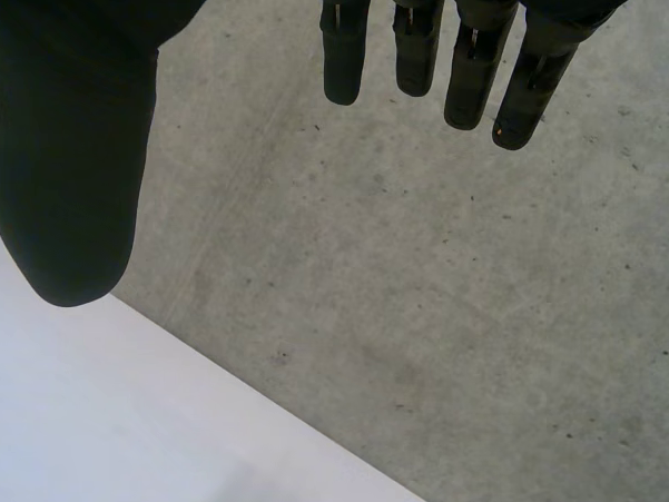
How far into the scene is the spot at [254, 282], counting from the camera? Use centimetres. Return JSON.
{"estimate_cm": 72.8}
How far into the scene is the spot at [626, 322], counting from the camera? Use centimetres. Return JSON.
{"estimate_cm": 63.5}
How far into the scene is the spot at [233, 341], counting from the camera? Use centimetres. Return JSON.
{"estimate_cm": 74.0}
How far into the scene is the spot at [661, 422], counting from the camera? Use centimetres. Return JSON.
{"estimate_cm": 63.4}
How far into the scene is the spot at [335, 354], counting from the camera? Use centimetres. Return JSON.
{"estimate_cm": 71.1}
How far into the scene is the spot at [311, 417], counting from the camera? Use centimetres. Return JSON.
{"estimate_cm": 72.3}
